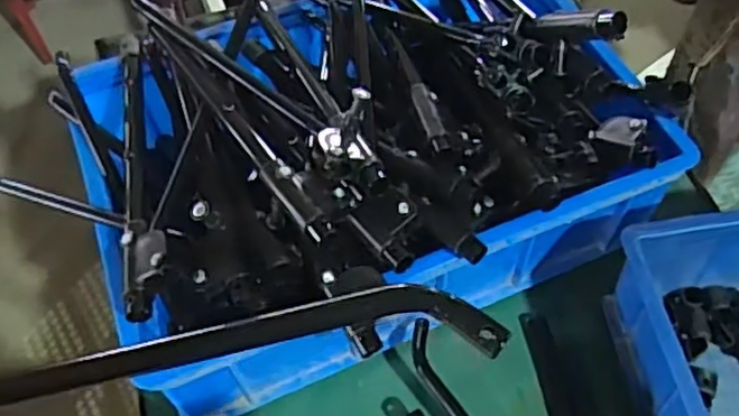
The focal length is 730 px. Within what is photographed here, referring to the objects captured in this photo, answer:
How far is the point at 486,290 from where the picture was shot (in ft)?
2.41

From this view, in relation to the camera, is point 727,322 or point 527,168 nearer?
point 527,168

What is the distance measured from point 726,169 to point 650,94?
2.046 ft

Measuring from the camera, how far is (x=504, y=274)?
0.72 meters

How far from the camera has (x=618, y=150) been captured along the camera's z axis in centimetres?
66.5

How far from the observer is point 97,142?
0.68m

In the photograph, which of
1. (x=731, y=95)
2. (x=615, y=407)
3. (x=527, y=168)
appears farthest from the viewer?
(x=731, y=95)

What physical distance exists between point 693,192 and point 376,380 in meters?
0.41

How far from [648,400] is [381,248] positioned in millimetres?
312

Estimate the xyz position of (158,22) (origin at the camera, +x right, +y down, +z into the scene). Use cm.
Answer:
(-18.7, -16.6, 65.6)

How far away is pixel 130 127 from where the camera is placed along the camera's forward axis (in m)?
0.67

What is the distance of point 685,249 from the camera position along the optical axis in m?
0.67

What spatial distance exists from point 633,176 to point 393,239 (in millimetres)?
253

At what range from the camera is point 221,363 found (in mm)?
591

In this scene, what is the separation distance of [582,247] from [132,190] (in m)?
0.44

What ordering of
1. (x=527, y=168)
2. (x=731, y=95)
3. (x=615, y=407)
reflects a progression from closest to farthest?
1. (x=527, y=168)
2. (x=615, y=407)
3. (x=731, y=95)

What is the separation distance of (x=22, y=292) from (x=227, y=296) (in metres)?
1.25

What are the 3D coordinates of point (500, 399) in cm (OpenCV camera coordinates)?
(12.5, 18.0, 70.3)

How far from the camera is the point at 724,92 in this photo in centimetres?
108.4

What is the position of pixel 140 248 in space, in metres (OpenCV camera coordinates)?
(-0.171, 0.029, 0.568)

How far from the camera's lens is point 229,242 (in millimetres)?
582
